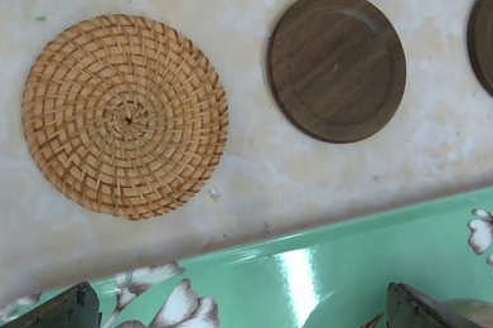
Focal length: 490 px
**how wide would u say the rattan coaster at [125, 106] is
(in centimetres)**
Something like 10.7 centimetres.

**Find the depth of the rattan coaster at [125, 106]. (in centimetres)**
I'd say 26.1 centimetres.

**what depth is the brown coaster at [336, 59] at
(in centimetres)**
The camera is 29.1 centimetres from the brown coaster at [336, 59].

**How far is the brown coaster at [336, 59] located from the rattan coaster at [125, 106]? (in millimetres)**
Straight line: 127 millimetres.

